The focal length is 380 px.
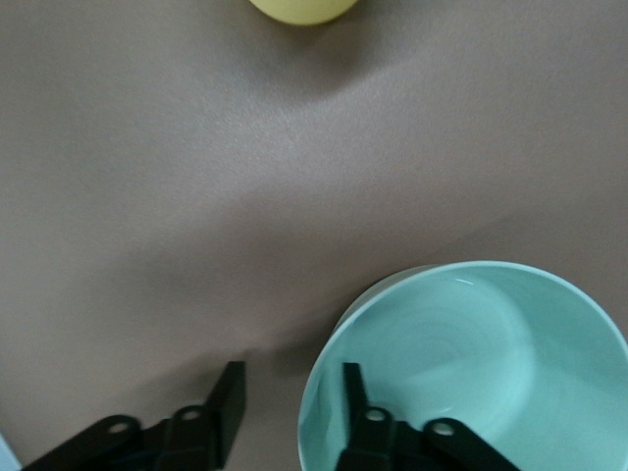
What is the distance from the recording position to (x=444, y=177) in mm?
154

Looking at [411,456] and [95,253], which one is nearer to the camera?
[411,456]

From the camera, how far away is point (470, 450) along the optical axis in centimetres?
9.8

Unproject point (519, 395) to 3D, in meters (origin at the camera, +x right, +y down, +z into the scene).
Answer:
(0.090, 0.069, 0.167)

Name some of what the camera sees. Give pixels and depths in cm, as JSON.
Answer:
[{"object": "bowl", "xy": [490, 364], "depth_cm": 16.7}]

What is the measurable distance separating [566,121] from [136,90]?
170 mm

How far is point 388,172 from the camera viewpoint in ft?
0.503

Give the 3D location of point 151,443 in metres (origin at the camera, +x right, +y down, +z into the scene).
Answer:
(-0.048, 0.059, 0.109)

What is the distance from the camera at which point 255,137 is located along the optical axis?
14.9 centimetres

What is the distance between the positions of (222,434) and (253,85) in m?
0.127

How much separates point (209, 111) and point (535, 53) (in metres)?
0.129

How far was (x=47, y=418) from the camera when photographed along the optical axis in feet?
0.553

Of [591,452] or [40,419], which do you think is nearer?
[591,452]

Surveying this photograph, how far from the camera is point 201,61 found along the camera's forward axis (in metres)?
0.144

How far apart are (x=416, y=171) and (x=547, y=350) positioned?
0.304ft

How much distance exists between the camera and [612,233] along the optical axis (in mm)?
160

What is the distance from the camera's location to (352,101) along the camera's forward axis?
5.83 inches

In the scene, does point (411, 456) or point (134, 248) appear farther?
point (134, 248)
